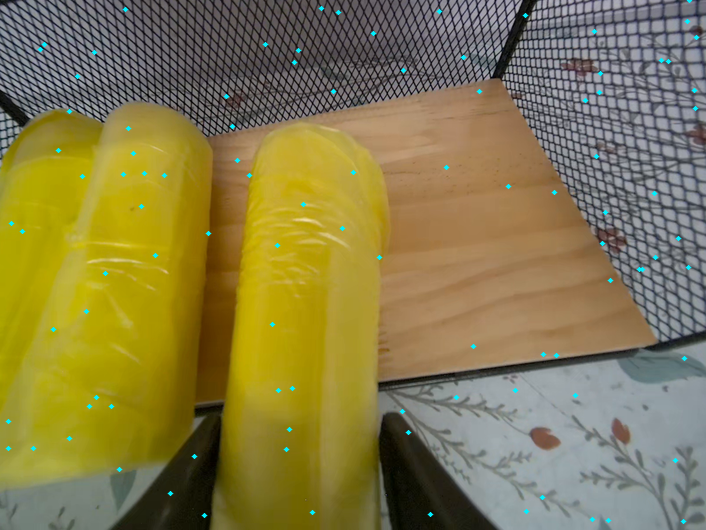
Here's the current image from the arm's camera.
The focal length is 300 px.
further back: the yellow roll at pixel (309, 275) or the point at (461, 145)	the point at (461, 145)
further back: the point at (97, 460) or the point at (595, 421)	the point at (595, 421)
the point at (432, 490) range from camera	6.6 cm
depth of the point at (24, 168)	11.1 cm
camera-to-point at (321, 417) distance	7.3 cm
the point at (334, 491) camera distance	7.0 cm
